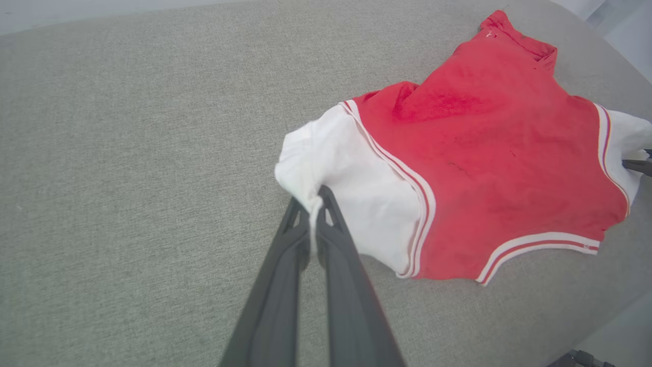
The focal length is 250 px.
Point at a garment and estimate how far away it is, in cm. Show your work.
Position in the image: (467, 161)
Edge pixels: (381, 89), (587, 253)
Size in pixels = √((587 − 381)² + (253 − 89)²) = 263 px
True size ≈ 26.4 cm
Distance from the camera = focal length × true size / size in pixels = 250 × 26.4 / 263 = 25.1 cm
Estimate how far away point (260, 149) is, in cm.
22.2
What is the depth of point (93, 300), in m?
0.161
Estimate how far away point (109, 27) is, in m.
0.290
